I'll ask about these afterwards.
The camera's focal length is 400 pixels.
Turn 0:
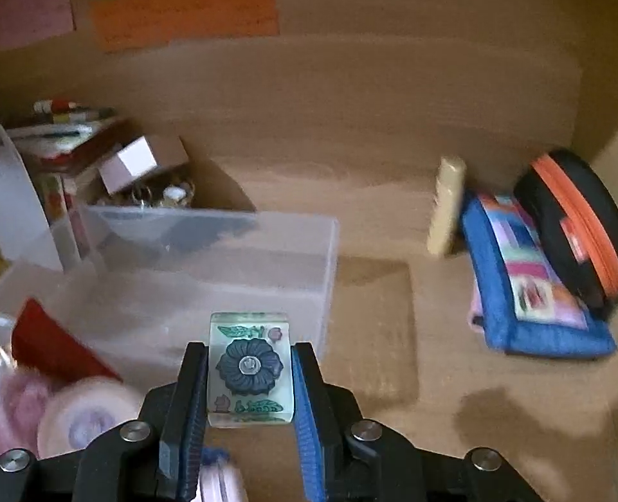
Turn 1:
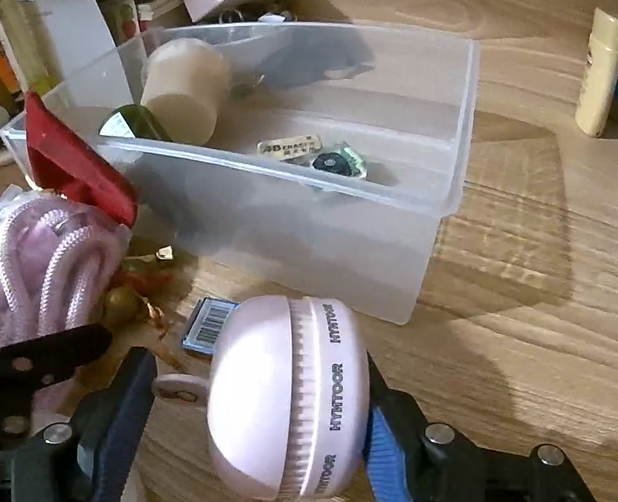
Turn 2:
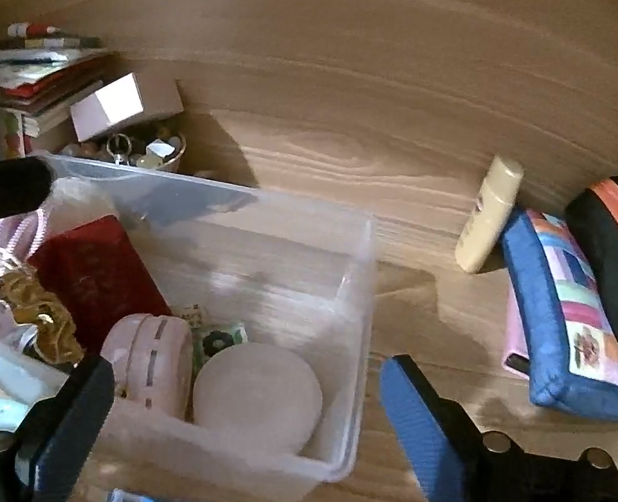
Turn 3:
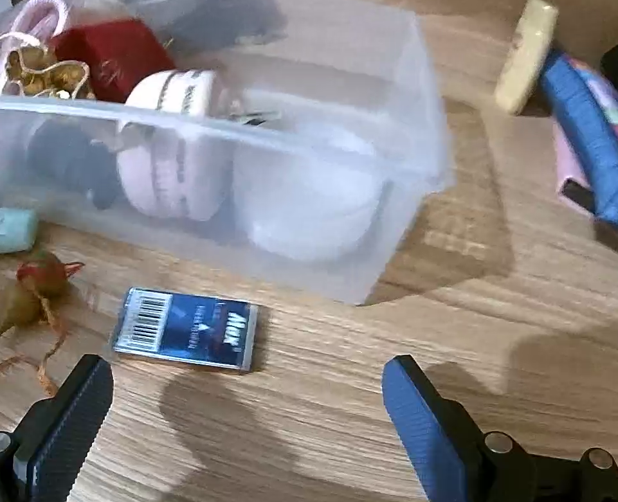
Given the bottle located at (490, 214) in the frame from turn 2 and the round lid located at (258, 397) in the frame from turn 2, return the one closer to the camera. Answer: the round lid
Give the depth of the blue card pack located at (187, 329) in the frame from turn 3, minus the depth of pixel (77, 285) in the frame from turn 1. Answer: -2.5 cm
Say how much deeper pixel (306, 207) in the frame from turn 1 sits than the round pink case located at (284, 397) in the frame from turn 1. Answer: approximately 4.9 cm
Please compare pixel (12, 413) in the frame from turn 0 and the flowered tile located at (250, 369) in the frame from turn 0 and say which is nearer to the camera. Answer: the flowered tile located at (250, 369) in the frame from turn 0
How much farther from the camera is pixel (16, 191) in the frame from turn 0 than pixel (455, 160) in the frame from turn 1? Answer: 20.4 cm
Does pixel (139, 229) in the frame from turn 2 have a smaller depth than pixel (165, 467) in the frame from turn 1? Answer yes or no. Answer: no
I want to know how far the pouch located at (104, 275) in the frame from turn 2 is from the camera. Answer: approximately 19.9 cm
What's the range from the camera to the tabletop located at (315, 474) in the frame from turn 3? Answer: approximately 11.7 cm
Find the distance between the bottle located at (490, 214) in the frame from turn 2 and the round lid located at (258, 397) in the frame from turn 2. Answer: approximately 23.0 cm
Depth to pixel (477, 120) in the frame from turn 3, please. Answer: approximately 27.6 cm
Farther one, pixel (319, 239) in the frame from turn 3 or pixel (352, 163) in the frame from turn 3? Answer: pixel (319, 239) in the frame from turn 3
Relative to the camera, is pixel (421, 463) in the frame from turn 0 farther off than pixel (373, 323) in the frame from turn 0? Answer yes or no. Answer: no
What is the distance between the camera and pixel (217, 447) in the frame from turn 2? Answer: approximately 12.3 cm
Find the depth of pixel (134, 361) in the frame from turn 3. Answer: approximately 13.2 cm
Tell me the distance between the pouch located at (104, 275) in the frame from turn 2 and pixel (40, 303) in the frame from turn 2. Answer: approximately 4.6 cm
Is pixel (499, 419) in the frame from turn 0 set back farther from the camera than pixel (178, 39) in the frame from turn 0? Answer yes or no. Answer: no
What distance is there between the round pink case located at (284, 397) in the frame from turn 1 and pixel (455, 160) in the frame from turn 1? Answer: approximately 9.1 cm
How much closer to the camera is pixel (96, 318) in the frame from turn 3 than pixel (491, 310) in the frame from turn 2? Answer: 16.7 cm
